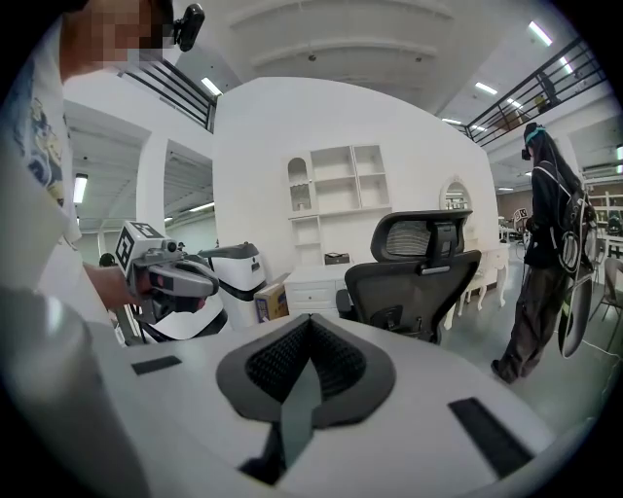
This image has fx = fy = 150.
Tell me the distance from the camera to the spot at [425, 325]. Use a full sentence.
The spot at [425, 325] is at a depth of 0.54 m.
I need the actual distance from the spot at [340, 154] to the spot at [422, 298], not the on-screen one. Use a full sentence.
The Euclidean distance from the spot at [340, 154] to the spot at [422, 298] measures 1.47 m.
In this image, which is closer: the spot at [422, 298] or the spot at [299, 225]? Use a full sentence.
The spot at [422, 298] and the spot at [299, 225] differ in depth, and the closer of them is the spot at [422, 298].
